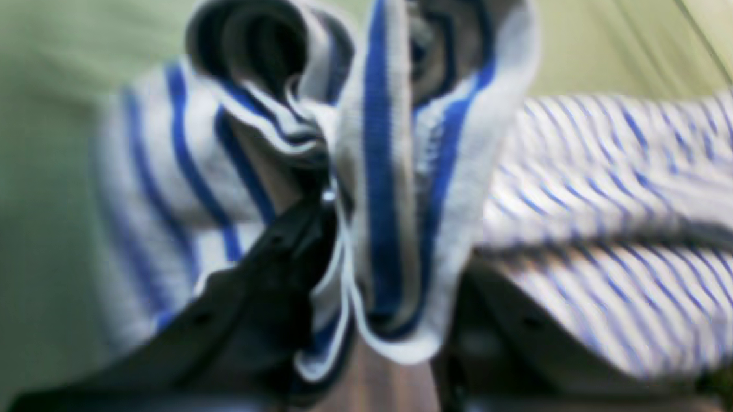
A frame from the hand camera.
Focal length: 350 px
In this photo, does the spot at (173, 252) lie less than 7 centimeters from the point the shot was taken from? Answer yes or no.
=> no
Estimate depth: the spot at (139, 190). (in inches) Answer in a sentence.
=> In this image, the depth of the spot at (139, 190) is roughly 5.8 inches.
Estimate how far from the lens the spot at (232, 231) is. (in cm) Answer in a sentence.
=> The depth of the spot at (232, 231) is 14.0 centimeters.
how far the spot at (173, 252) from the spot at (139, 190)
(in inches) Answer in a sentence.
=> distance from the spot at (173, 252) to the spot at (139, 190) is roughly 1.2 inches
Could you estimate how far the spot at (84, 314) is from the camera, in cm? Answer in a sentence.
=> The spot at (84, 314) has a depth from the camera of 14.0 centimeters.
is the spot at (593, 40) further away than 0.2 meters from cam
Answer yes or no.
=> yes
